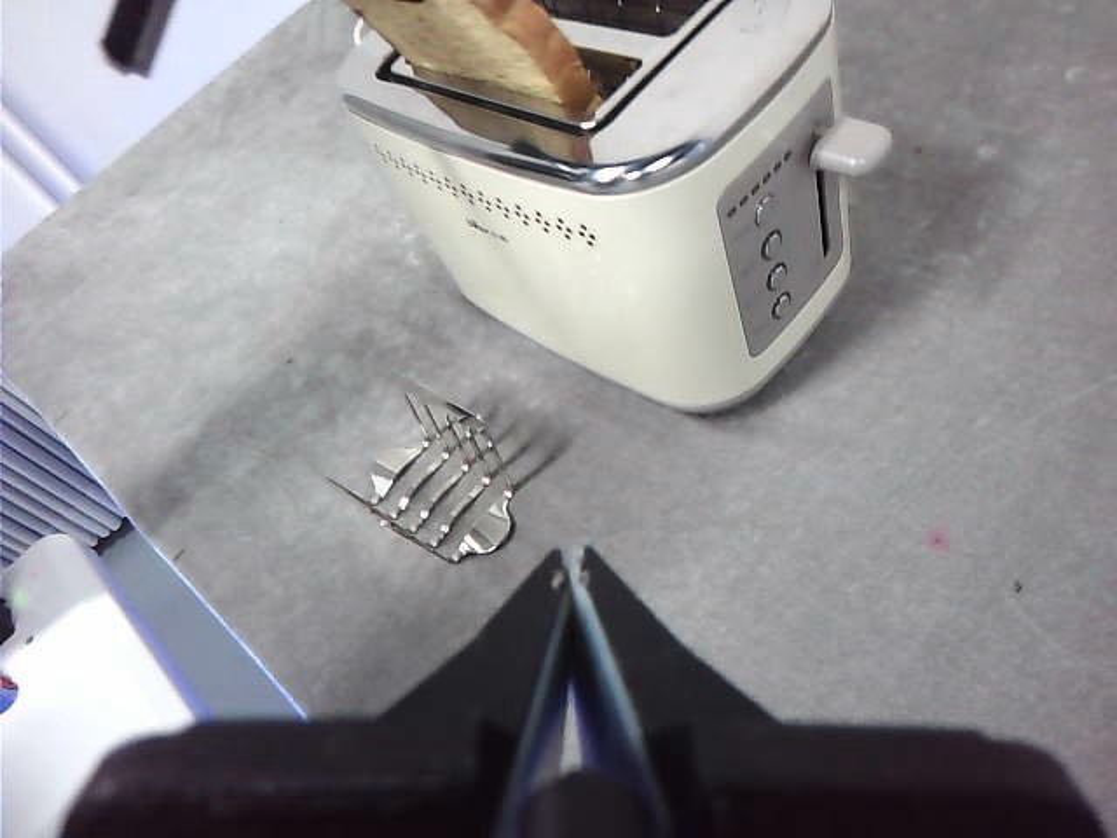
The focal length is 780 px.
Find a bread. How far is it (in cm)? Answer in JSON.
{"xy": [494, 48], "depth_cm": 32.9}
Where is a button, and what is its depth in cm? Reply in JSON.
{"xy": [774, 243], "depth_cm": 35.9}
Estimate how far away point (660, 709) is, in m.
0.081
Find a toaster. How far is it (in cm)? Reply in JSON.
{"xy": [660, 236], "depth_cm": 32.3}
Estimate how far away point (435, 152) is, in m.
0.376
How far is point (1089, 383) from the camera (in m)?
0.382
